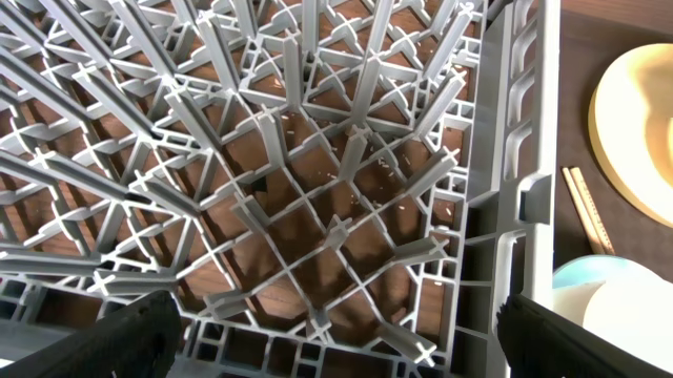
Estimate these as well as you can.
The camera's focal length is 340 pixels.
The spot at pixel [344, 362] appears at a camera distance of 0.242 metres.
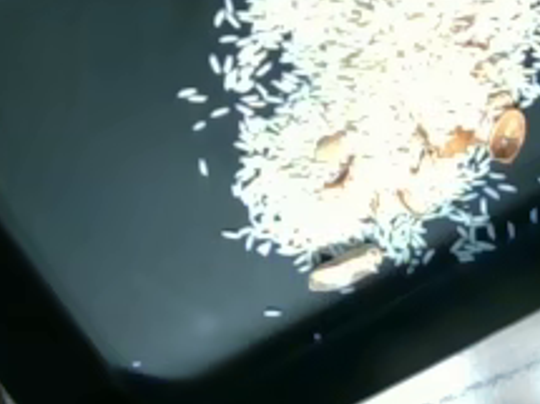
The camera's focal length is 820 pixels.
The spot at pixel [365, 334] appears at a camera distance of 0.299 metres.
